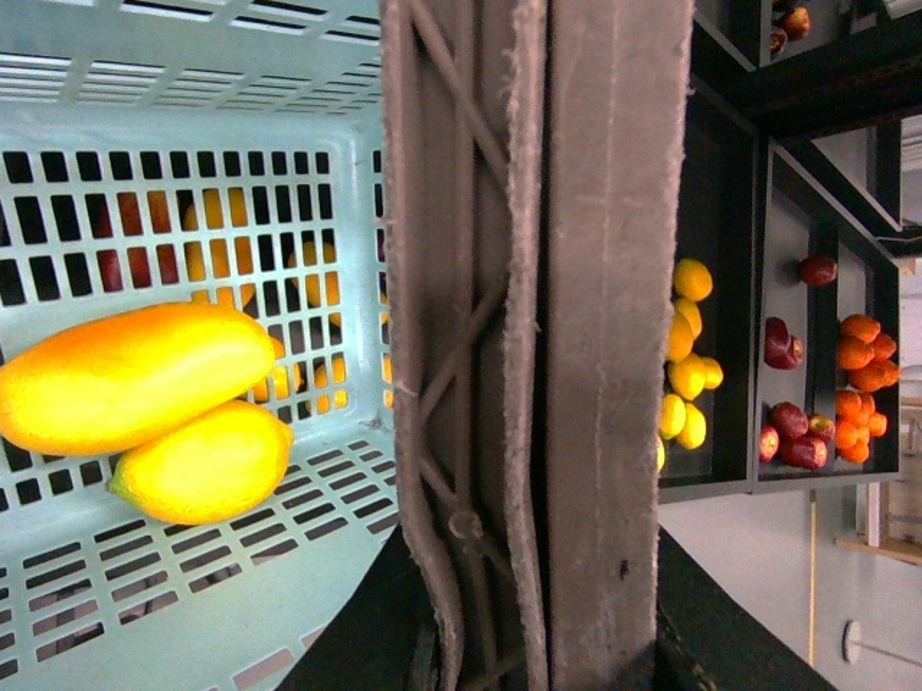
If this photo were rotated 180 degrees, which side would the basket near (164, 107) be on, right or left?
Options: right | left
right
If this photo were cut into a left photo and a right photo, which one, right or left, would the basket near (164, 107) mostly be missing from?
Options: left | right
right
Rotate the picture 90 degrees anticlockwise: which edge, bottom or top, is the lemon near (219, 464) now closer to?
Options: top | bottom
bottom
